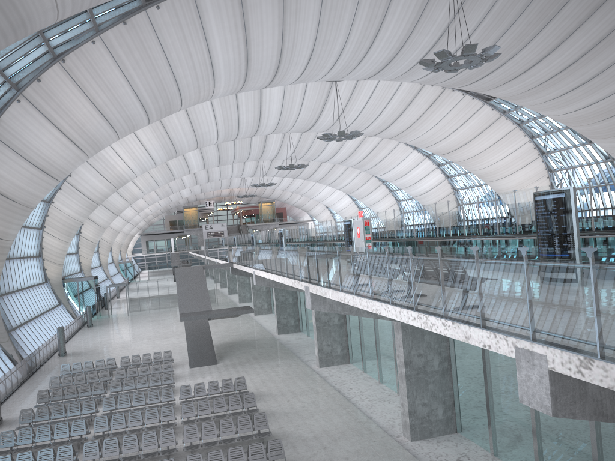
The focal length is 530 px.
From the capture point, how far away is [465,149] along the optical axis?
5537 cm

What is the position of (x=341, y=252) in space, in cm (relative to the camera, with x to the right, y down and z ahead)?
(78, 50, 1221)

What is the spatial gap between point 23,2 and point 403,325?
43.8ft

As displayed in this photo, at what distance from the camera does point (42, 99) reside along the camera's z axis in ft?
82.1

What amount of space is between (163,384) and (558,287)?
69.2 feet

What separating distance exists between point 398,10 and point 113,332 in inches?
1218

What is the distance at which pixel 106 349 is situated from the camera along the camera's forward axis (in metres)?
34.7

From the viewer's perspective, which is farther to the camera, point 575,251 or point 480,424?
point 480,424

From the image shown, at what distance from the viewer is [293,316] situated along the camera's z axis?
117 feet

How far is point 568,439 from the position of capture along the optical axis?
11750 millimetres

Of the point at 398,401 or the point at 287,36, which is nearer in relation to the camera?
the point at 398,401

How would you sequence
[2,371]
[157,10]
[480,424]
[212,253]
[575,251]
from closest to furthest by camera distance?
[575,251], [480,424], [157,10], [2,371], [212,253]

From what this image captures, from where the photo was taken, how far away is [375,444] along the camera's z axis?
15.8 m

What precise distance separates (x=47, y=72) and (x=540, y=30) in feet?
89.9

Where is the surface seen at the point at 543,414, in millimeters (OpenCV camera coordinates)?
(5532, 4320, 12500)

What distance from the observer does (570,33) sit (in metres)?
32.5

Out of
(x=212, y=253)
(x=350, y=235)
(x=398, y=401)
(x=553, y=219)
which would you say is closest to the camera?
(x=553, y=219)

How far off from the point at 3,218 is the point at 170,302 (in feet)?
85.0

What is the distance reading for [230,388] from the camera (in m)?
21.8

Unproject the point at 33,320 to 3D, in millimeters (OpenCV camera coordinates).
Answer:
(-18794, 6168, 36590)

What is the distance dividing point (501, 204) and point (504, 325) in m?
10.9

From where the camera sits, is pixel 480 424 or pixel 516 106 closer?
pixel 480 424

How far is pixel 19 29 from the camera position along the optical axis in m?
14.4
